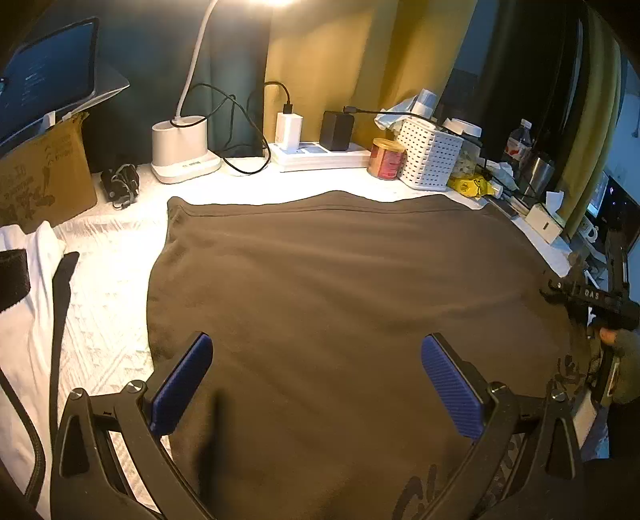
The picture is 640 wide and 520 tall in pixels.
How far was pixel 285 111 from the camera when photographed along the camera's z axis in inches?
13.13

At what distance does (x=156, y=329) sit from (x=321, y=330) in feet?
0.372

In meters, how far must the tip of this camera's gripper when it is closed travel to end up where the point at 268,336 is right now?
0.039

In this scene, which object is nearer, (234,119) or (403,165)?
(234,119)

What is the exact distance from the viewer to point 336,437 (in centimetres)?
11.3

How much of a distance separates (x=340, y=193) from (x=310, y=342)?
19.9 cm

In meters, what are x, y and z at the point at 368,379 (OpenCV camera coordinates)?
(0.032, 0.075, 0.144)

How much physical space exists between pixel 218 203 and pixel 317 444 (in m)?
0.248

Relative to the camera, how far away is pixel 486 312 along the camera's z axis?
204 millimetres

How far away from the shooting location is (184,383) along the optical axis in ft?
0.249

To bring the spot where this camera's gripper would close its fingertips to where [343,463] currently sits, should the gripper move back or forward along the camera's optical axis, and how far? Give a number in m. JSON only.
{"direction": "back", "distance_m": 0.029}

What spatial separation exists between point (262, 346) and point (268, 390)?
2.9 centimetres

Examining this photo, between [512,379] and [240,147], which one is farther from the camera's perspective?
[240,147]

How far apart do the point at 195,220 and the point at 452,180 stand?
0.459 m

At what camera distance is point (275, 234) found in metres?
0.224

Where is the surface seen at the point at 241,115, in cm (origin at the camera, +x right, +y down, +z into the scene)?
(-12.6, -24.2, 33.4)

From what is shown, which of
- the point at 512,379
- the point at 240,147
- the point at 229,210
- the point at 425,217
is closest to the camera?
the point at 512,379

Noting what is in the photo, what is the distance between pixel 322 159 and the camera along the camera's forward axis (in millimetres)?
369

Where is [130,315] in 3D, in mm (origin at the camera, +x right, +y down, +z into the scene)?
(-145, 40, 146)

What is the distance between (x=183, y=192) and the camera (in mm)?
273

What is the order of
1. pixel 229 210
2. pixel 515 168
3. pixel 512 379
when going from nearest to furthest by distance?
pixel 512 379 → pixel 229 210 → pixel 515 168

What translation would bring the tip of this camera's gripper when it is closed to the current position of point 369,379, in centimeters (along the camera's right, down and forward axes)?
(3.4, 4.0, 1.4)

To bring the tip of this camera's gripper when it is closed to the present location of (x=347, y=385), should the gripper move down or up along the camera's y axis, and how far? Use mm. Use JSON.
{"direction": "down", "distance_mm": 41}

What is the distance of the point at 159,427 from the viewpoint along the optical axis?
53 millimetres

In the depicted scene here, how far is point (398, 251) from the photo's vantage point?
246mm

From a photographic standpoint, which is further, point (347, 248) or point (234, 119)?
point (234, 119)

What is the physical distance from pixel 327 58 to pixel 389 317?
1.231ft
